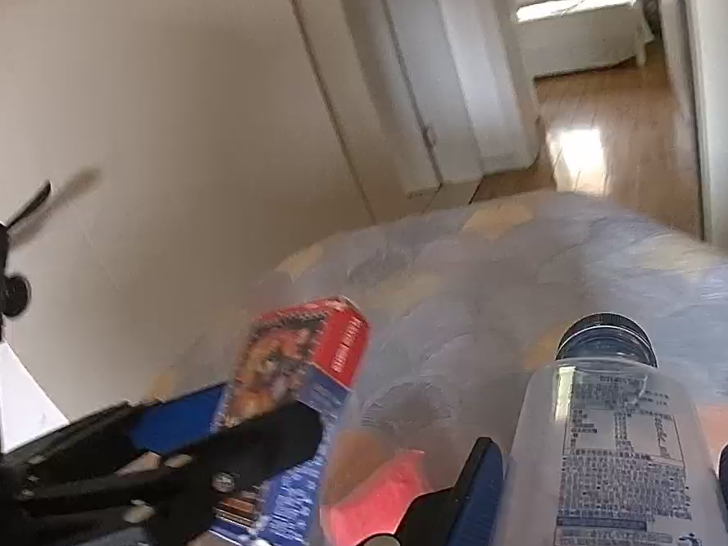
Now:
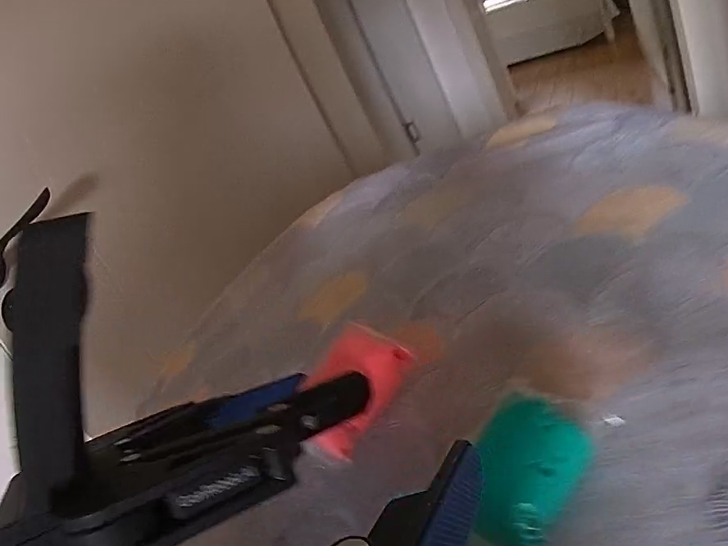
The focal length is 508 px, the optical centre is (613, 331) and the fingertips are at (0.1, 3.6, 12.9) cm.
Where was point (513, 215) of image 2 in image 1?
[471, 326]
